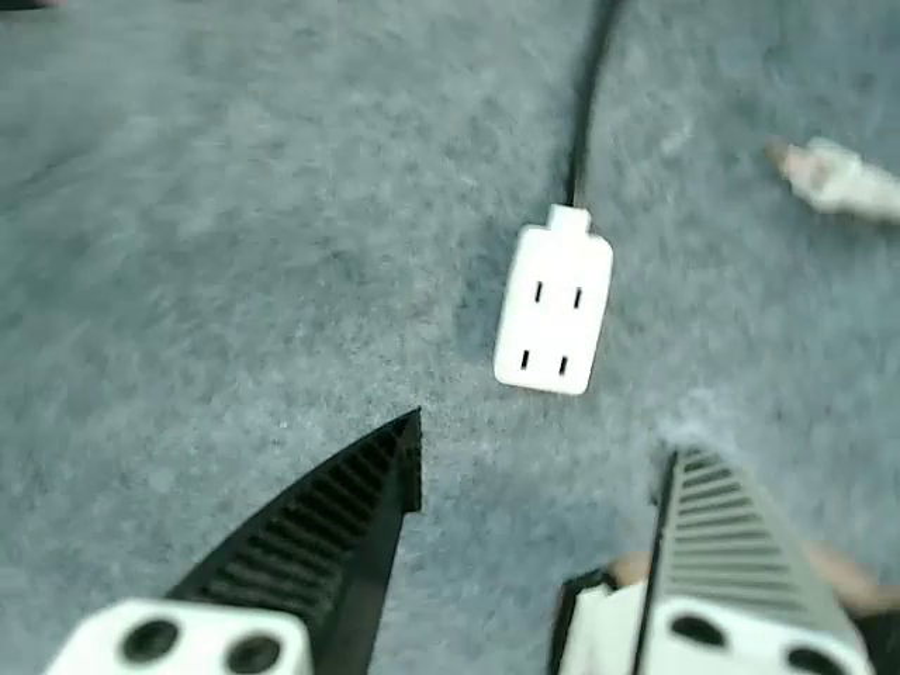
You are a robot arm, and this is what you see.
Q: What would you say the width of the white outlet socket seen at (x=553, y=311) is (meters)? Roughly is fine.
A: 0.03
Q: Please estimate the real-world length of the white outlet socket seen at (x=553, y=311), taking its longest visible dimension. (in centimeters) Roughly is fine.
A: 6
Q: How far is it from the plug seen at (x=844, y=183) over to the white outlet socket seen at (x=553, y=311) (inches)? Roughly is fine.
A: 3
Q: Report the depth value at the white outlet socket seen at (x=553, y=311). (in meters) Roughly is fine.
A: 0.19
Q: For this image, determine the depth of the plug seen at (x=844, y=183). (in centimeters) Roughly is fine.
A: 18
